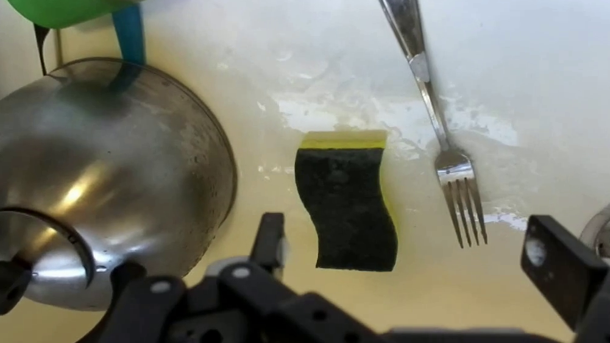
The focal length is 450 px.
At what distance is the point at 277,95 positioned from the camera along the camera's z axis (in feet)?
1.151

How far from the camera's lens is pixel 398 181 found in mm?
361

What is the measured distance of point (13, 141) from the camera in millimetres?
294

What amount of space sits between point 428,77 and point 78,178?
241mm

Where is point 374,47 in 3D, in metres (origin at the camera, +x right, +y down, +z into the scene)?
(0.049, -0.087, 0.315)

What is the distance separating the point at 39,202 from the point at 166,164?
0.079 metres

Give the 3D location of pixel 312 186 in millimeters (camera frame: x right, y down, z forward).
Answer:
(6, 12, 354)

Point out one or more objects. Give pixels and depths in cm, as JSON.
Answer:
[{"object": "kettle", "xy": [108, 164], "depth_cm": 29.3}, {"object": "fork", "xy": [420, 70], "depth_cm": 31.1}, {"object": "sink", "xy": [571, 61], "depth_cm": 28.8}, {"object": "sponge", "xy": [345, 207], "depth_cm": 35.6}]

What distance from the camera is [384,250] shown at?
1.207 ft

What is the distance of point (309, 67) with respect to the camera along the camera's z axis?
0.334 meters

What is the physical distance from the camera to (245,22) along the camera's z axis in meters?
0.330

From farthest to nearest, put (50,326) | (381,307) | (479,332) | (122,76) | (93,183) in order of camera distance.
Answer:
(50,326)
(381,307)
(122,76)
(93,183)
(479,332)

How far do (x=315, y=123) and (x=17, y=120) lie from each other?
0.668 feet

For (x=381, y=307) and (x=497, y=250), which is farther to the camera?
(x=381, y=307)

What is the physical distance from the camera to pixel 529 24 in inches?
11.19

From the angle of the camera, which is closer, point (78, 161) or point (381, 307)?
point (78, 161)

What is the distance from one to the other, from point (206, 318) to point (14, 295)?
214mm

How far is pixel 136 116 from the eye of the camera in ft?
1.020
